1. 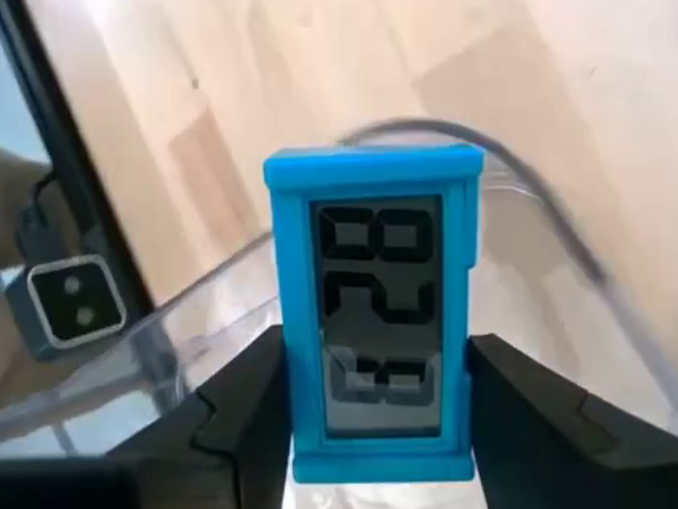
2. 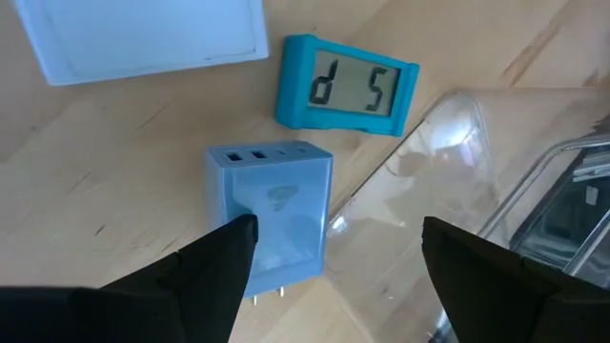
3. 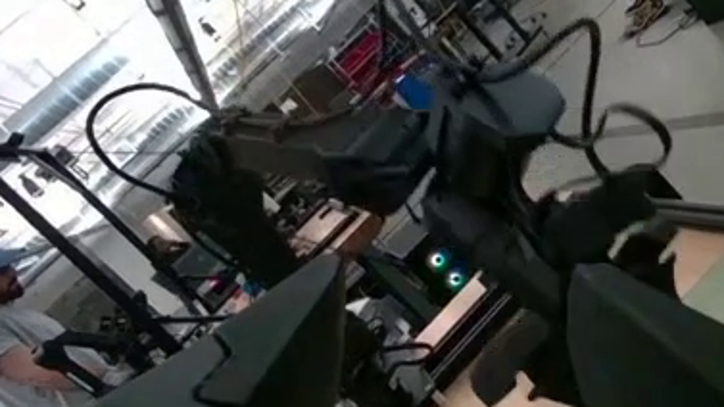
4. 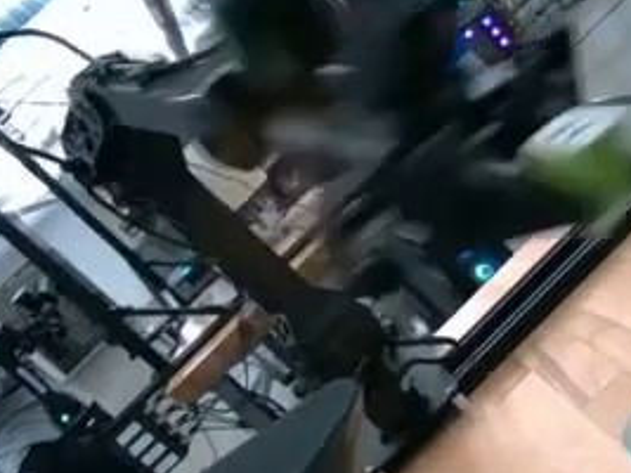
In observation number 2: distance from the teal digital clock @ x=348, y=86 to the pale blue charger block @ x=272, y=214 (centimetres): 6.3
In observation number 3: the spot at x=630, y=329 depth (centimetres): 8.0
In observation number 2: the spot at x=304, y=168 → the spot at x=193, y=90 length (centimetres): 4.9
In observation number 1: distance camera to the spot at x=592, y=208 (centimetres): 17.8
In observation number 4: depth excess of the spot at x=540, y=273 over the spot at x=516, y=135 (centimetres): 44.5
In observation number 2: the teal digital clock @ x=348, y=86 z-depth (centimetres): 12.9
